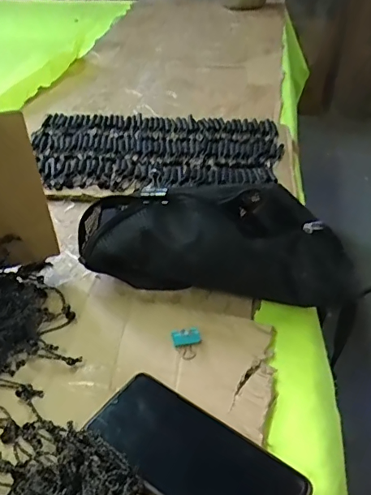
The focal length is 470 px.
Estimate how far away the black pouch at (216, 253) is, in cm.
47.9
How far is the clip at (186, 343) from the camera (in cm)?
43.1
